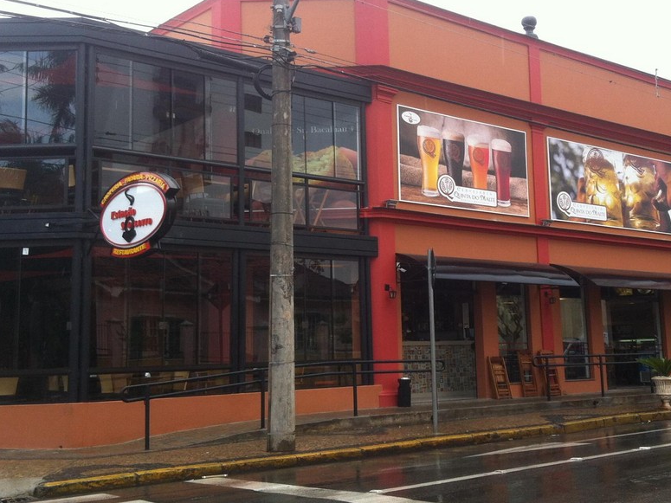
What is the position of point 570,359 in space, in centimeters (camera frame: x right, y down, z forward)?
(622, 287, 2251)

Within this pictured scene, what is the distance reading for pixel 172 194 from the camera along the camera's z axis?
45.3 ft

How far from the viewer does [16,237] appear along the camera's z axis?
49.7 feet

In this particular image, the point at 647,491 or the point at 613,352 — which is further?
the point at 613,352

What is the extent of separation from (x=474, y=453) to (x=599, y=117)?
13.8m

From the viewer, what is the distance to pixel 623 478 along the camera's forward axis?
963cm

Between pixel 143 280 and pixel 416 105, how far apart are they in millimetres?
7726

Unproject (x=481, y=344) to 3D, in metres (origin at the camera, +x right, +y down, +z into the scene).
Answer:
(3.45, 2.18, 20.22)

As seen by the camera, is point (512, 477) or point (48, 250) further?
point (48, 250)

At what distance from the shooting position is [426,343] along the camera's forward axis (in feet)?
64.6

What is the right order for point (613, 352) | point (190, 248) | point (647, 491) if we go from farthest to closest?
point (613, 352)
point (190, 248)
point (647, 491)

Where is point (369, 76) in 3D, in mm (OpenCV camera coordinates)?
(747, -3872, 19023)

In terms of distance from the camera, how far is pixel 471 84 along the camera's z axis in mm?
20932

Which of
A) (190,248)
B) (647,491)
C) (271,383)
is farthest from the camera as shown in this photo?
(190,248)

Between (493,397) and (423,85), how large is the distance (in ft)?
24.4

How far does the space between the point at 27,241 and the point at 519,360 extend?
11.5 m

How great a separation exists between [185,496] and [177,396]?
542cm

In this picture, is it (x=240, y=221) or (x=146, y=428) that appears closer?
(x=146, y=428)

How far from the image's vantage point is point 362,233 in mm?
18716

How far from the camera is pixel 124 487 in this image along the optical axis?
36.5 feet

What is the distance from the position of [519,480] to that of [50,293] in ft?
29.2

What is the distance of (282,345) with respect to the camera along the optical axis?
13.3m

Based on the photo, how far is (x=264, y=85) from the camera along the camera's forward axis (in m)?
17.9
